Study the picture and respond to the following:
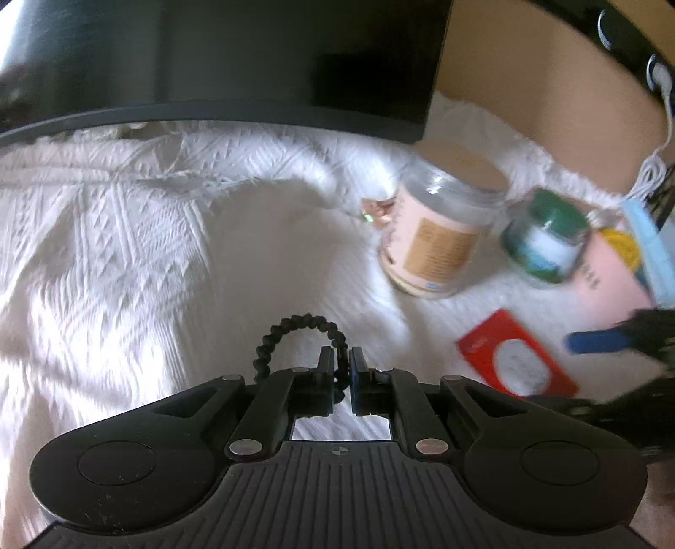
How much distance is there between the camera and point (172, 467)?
0.049m

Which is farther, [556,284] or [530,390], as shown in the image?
[556,284]

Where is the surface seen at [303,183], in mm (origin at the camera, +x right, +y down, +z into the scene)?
(-34, -90, 288)

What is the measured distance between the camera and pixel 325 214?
0.275 metres

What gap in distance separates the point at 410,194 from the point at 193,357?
160mm

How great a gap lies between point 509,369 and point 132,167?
35.7 cm

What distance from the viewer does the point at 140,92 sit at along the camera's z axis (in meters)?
0.206

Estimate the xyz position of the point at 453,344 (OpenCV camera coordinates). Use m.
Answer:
(0.077, 0.044, 0.204)

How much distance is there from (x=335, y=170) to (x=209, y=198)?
5.52 inches

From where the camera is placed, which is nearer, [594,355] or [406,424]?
[406,424]

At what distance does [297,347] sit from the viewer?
181mm

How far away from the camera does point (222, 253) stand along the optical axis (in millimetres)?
184

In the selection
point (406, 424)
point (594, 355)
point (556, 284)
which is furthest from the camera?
point (556, 284)

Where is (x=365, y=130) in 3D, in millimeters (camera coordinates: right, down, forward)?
(20, -121, 240)

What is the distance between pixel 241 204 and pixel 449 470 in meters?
0.209

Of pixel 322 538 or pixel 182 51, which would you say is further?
pixel 182 51

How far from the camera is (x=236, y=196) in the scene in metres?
0.214

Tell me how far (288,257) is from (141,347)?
0.125 m

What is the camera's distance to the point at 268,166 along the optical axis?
0.289 meters

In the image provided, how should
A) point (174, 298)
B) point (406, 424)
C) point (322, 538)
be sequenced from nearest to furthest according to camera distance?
point (322, 538), point (406, 424), point (174, 298)

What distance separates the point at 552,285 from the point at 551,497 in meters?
0.280

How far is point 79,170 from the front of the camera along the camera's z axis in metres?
0.214

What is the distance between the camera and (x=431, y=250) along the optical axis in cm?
20.6
